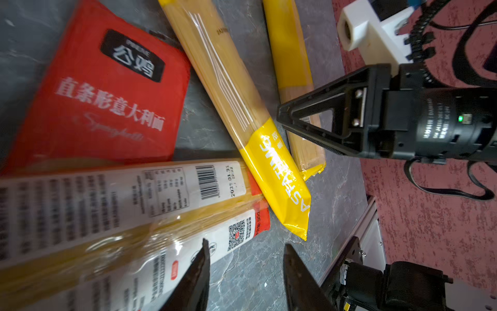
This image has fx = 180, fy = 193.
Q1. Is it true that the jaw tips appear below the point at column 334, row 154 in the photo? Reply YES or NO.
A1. YES.

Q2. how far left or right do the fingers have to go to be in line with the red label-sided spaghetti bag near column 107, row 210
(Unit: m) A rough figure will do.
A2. 0.08 m left, more or less.

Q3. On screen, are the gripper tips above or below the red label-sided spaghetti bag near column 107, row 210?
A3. In the frame, the gripper tips are below the red label-sided spaghetti bag near column 107, row 210.

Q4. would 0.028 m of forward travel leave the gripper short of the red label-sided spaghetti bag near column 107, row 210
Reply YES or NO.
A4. NO

